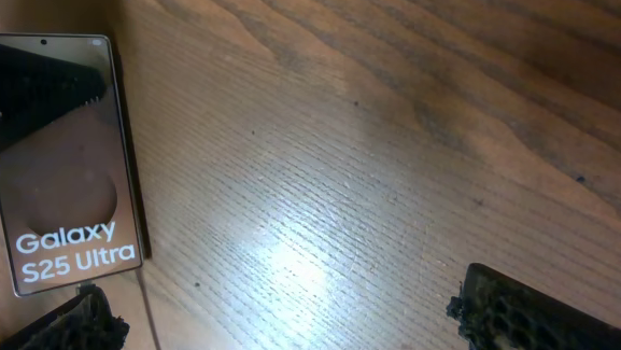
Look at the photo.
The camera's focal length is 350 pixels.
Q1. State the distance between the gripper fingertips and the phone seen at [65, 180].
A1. 7.3 inches.

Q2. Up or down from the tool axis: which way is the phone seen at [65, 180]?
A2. Down.

